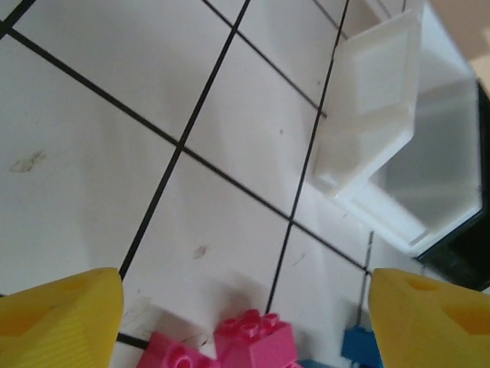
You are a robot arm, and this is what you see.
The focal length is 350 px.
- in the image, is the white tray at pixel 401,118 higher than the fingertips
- yes
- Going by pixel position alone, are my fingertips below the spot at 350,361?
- no
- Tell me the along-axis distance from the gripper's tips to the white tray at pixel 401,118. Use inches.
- 5.6 inches
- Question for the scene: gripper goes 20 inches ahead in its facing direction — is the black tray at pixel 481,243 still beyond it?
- no
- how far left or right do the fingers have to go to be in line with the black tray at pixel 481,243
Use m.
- right 0.249 meters
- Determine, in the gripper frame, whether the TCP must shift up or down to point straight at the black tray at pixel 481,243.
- down
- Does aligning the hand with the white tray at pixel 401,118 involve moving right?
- yes
